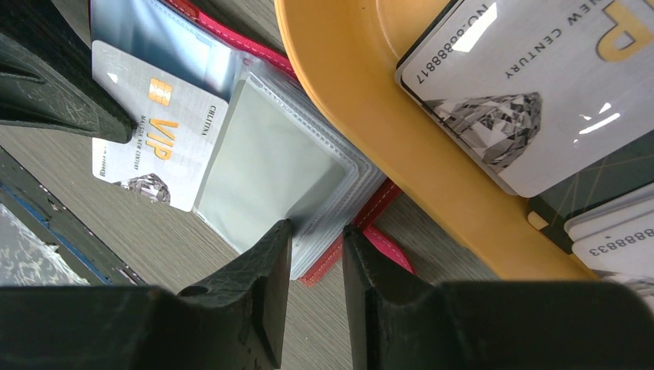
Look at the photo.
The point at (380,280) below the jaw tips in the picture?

Yes.

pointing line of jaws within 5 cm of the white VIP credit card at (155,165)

No.

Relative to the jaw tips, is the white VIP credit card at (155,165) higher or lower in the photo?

Higher.

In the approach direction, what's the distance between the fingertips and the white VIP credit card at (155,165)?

3.2 cm.

